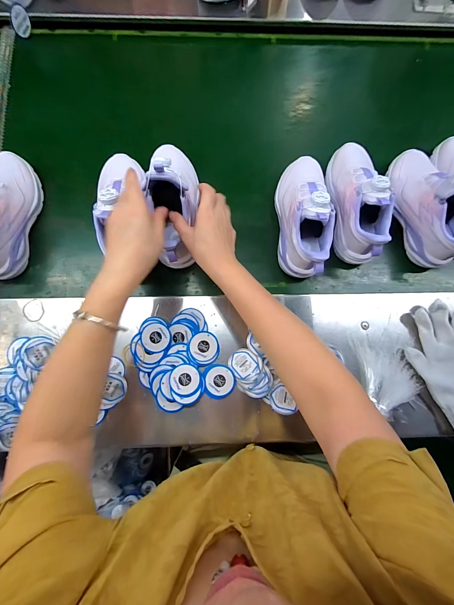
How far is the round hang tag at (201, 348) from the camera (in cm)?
44.1
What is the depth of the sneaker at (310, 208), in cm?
46.5
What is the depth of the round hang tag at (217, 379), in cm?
43.0
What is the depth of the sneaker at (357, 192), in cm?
46.0
